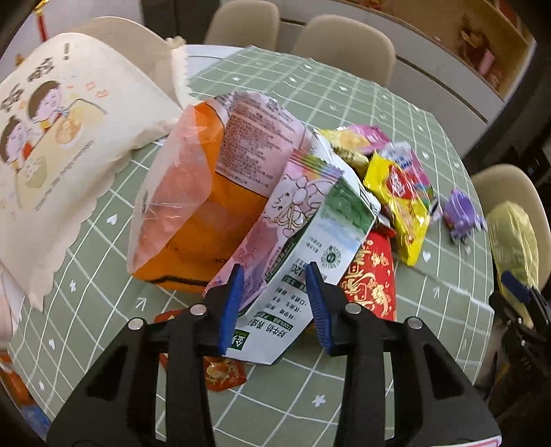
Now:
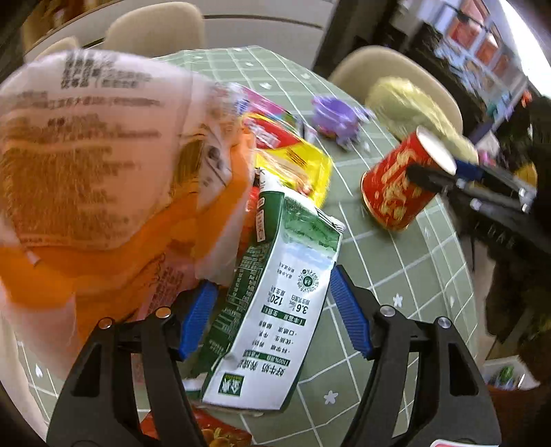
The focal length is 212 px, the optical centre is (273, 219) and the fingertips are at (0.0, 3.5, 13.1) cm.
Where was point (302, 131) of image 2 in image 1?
[433, 208]
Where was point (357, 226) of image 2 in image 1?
[427, 299]
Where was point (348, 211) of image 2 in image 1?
[428, 285]
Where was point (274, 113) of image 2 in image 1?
[423, 183]
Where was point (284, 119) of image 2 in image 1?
[427, 192]
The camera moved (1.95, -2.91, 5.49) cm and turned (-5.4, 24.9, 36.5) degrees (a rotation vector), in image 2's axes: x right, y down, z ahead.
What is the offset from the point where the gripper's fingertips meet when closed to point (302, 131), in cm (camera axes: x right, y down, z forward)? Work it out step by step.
Match in image 1: (433, 208)
Lens distortion: too large to triangulate
Depth ≈ 20.2 cm
Right of the camera ≈ 3.0 cm
Down from the camera ≈ -9.0 cm
From the fingertips = (right, down, depth) − fingertips = (3.0, -9.0, 20.2) − (0.0, 3.5, 13.1) = (3.0, -12.5, 7.1) cm
Between the fingers? no
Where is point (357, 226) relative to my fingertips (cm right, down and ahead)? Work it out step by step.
Match in image 1: (427, 299)
Lens distortion: too large to triangulate
Depth ≈ 19.2 cm
Right of the camera ≈ 8.0 cm
Down from the camera ≈ 0.7 cm
From the fingertips = (right, down, depth) − fingertips = (8.0, 0.7, 19.2) − (0.0, 3.5, 13.1) = (8.0, -2.8, 6.1) cm
Between the fingers? no
